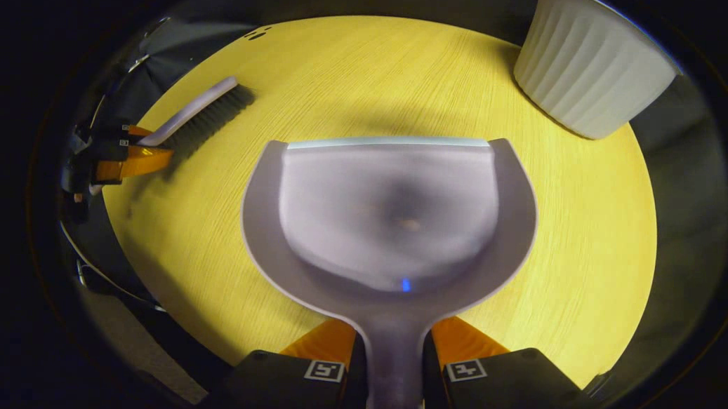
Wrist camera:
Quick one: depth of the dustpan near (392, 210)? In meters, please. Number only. 0.169
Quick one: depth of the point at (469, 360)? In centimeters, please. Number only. 6.3
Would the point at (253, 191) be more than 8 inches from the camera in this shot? no
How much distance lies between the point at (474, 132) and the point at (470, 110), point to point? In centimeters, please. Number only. 3.6
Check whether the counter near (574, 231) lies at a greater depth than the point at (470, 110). no
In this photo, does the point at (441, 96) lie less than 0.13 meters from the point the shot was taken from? no
